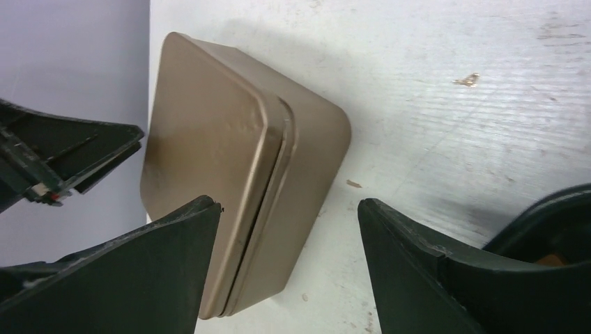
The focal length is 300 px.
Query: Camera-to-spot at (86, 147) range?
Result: Looks like 9.9 inches.
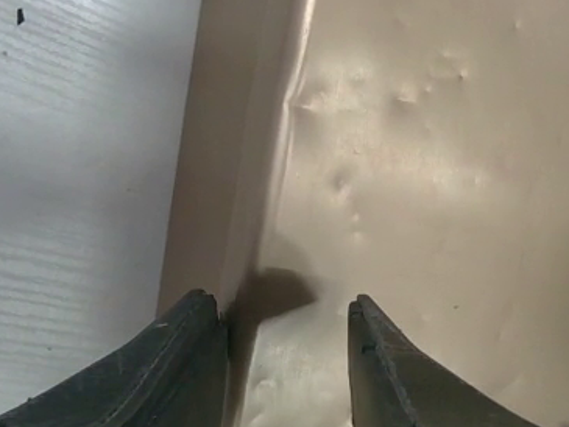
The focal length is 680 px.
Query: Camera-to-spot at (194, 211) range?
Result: Looks like 7.7 inches.
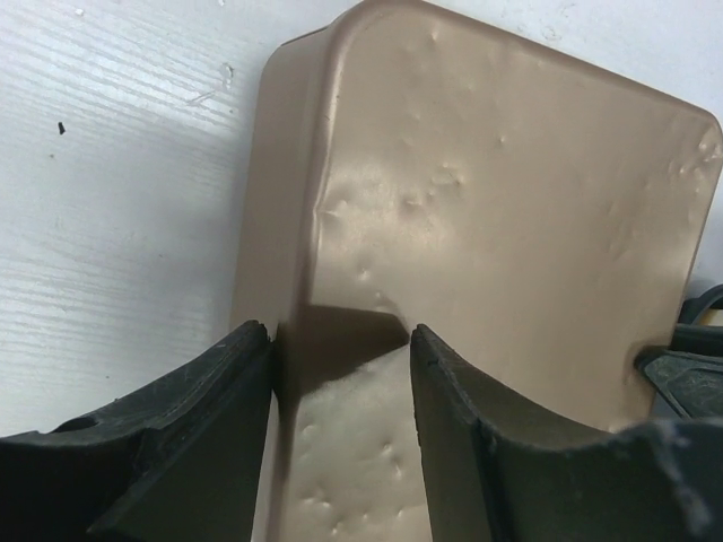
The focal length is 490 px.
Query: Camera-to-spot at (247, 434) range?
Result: Looks like 4.6 inches.
